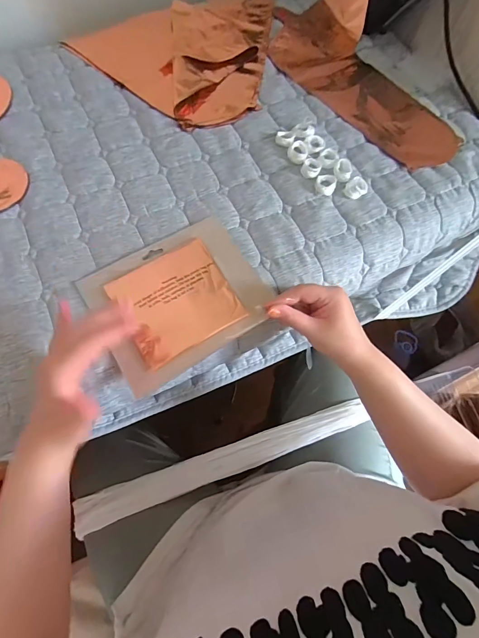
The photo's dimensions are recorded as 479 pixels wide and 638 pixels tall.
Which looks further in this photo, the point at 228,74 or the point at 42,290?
the point at 228,74

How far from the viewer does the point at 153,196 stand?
47.5cm

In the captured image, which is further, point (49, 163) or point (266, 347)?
point (266, 347)

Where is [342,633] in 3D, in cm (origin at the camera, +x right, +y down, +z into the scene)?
(6.5, 19.8, 21.9)

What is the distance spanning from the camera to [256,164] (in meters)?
0.50

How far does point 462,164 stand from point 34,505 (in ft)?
2.20

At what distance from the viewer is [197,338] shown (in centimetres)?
39.9

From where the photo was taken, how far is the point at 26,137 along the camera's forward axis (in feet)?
1.65

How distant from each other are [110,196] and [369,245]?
354mm

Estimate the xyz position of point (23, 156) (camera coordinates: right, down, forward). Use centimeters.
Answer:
(-30.4, -22.9, 48.9)

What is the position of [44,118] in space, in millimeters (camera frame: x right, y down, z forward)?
(-292, -301, 521)

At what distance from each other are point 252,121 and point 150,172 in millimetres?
175

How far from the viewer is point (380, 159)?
50.6cm

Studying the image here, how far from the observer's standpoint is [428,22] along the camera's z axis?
1.782 ft

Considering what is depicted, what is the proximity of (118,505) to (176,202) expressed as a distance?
45.7 cm

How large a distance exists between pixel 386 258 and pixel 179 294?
0.29 metres

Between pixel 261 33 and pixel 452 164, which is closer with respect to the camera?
pixel 452 164

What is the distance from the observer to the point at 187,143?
1.676 feet

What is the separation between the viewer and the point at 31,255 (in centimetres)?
43.5

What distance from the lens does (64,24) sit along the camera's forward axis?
0.68 meters

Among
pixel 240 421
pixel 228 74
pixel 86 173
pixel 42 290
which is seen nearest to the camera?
pixel 42 290

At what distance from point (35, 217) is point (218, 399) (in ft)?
2.45

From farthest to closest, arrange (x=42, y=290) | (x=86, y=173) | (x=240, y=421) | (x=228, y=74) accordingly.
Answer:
(x=240, y=421) > (x=228, y=74) > (x=86, y=173) > (x=42, y=290)
